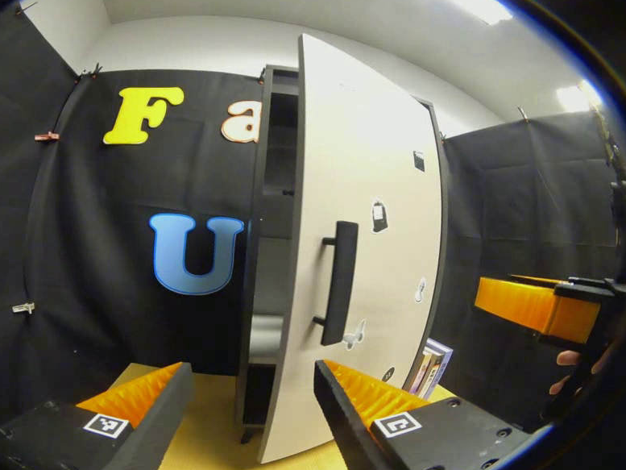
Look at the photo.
Point (455, 156) or point (54, 229): which one is farther away from the camera? Reply in plain English. Answer: The more distant is point (455, 156).
what depth is point (54, 314) at
Roughly is fine. Reply in plain English. Answer: Estimated at 53 cm.
Is point (55, 259) at less than 30 cm from the camera? Answer: No.
How much farther into the scene does point (207, 289) lie than point (259, 171)? Roughly is fine. Reply in plain English. Answer: About 37 cm further away.
Range to point (217, 108)? Roughly is fine. Reply in plain English. Answer: Close to 85 cm.
what is distance between point (54, 229) and point (54, 314)
Roughly is fine. Reply in plain English. Answer: About 36 cm, straight-line.
